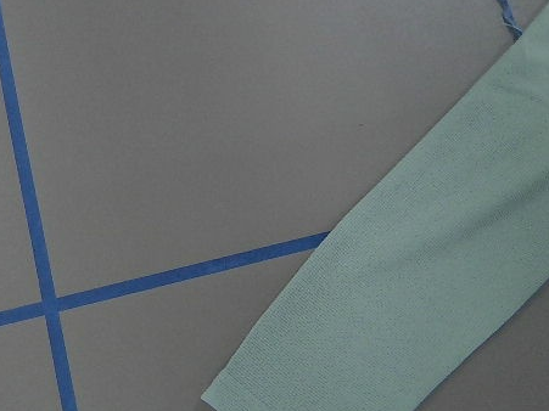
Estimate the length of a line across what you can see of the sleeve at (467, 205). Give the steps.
Actual span ~ 13.9 cm
Edge pixels: (409, 152), (546, 278)
Span in the image = sqrt((546 - 409)**2 + (278 - 152)**2) = 186 px
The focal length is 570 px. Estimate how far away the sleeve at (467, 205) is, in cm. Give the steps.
Depth = focal length * actual span / span in the image = 570 * 13.9 / 186 = 42.6 cm
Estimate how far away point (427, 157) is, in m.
0.439
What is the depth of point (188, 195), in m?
0.427
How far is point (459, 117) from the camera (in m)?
0.446
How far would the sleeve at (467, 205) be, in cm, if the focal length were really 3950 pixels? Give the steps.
Depth = focal length * actual span / span in the image = 3950 * 13.9 / 186 = 295.2 cm
